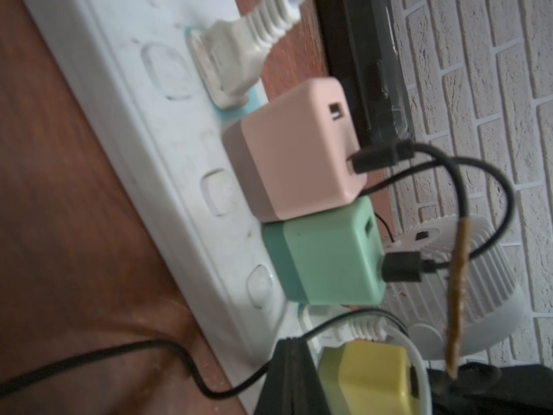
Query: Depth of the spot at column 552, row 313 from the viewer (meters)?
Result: Approx. 0.463 m.
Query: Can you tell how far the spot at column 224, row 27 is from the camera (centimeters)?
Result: Approx. 8.5 cm.
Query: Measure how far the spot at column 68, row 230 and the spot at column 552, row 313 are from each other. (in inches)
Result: Approx. 31.8 in.
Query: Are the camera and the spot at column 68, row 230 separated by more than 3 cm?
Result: Yes.
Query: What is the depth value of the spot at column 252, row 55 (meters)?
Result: Approx. 0.087 m.
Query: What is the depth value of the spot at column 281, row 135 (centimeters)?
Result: Approx. 8.1 cm.
